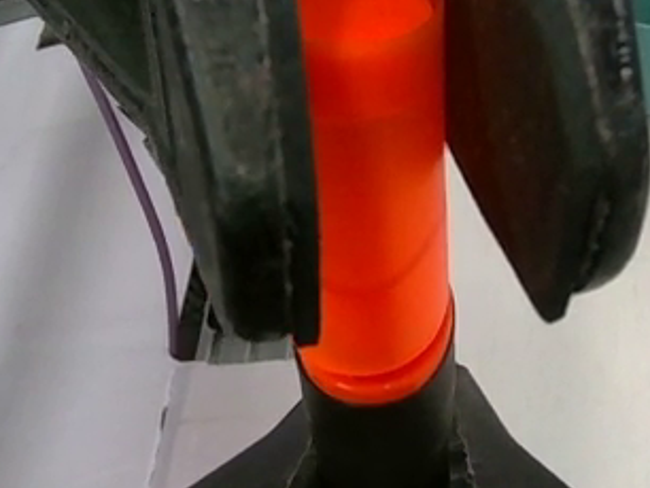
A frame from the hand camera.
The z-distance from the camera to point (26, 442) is 59 centimeters.
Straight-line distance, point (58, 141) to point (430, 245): 74 centimeters.
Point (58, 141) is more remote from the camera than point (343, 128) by 71 centimeters.
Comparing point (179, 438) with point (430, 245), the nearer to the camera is point (430, 245).
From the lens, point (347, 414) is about 9 centimeters away.
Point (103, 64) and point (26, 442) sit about 56 centimeters from each other.
